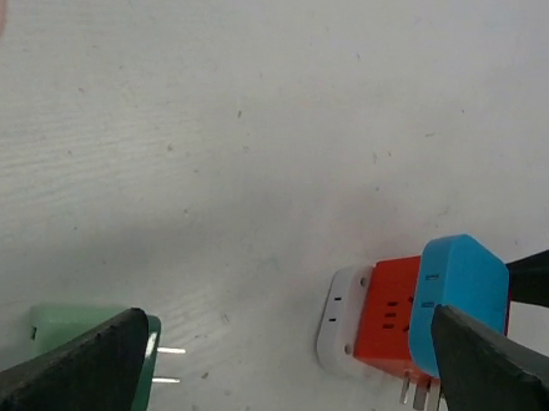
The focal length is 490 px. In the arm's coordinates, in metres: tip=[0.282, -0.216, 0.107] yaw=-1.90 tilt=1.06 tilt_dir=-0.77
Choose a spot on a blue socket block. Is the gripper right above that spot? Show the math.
Blue socket block: pixel (461, 275)
Going straight down, the gripper lands at: (168, 296)
Offset right in the image ≈ 0.099 m
Offset up in the image ≈ 0.011 m
Image right, in the arm's axes = (cos(yaw), sin(yaw)) = (cos(-1.90), sin(-1.90)) = (-0.323, -0.946)
Image up, in the arm's axes = (-sin(yaw), cos(yaw)) = (0.946, -0.323)
Move = offset right × image right + offset up × image up = 0.099 × (-0.323, -0.946) + 0.011 × (0.946, -0.323) = (-0.022, -0.097) m
Target = tip + move = (0.282, -0.216) + (-0.022, -0.097) = (0.260, -0.313) m
Distance to move = √((-0.022)² + (-0.097)²) = 0.099 m
Lined up (within 0.02 m)? 0.099 ≥ 0.02, so no
